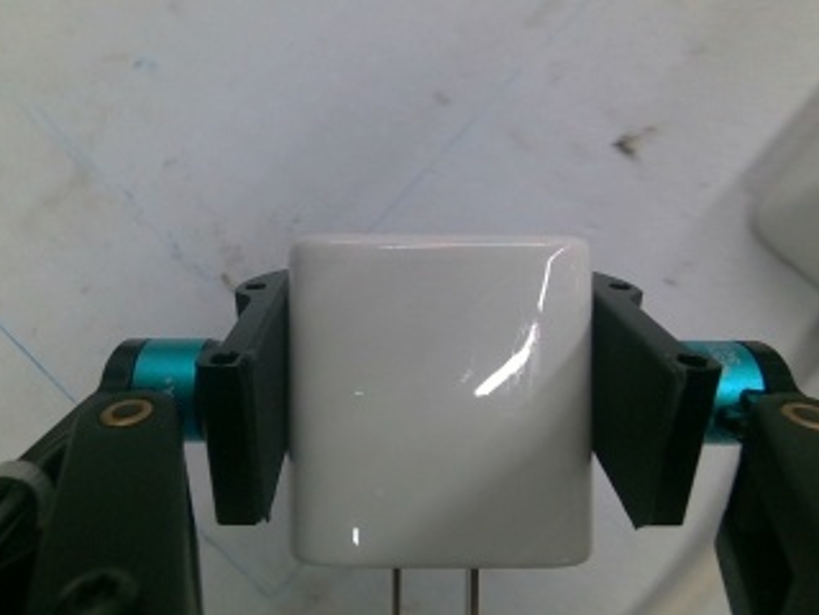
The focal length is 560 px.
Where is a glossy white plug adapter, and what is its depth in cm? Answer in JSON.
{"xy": [444, 321], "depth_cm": 9.2}
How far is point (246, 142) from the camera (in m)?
0.17
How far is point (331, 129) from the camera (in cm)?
17.2
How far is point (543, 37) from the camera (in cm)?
17.4
